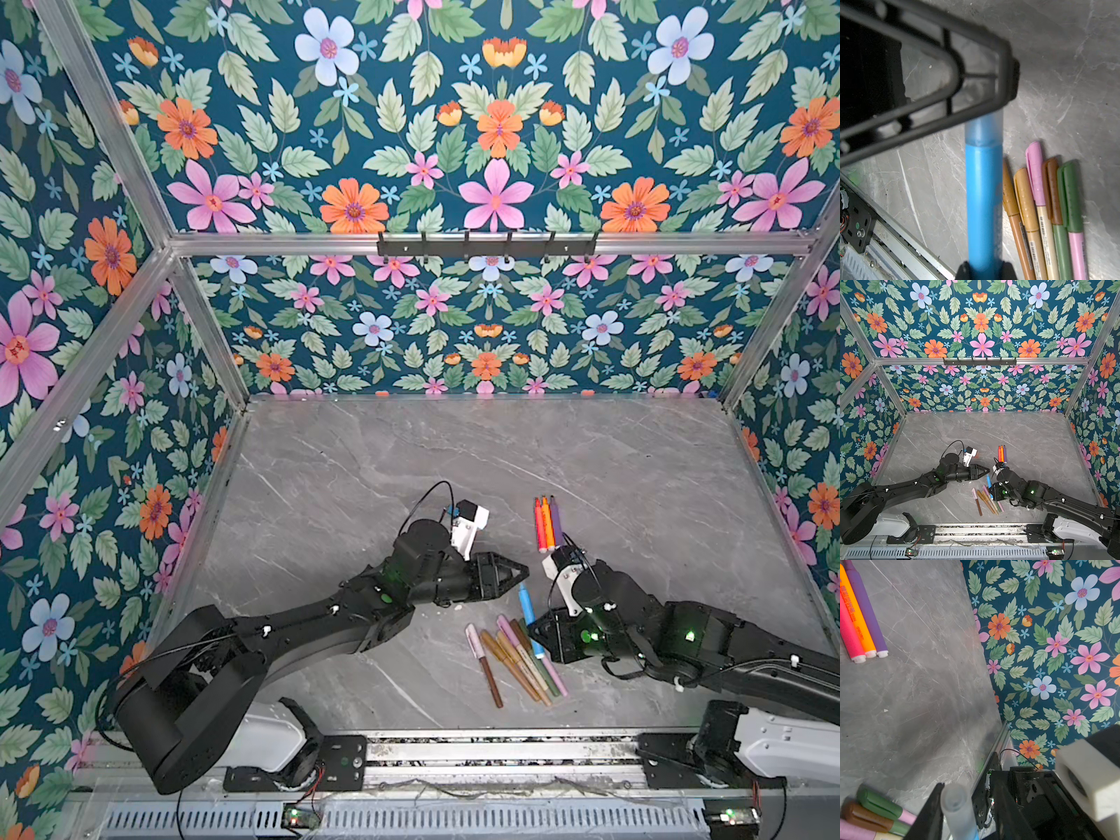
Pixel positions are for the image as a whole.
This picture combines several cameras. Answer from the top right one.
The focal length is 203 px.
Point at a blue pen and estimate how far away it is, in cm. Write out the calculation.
Pixel: (983, 202)
Endpoints: (967, 227), (1000, 227)
Apparent span = 1000 - 967 = 33 px
True span: about 1.3 cm
Depth = focal length * true span / apparent span = 203 * 1.3 / 33 = 8.0 cm
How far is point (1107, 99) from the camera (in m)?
0.18
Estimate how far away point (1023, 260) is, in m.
0.20
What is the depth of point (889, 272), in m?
0.31
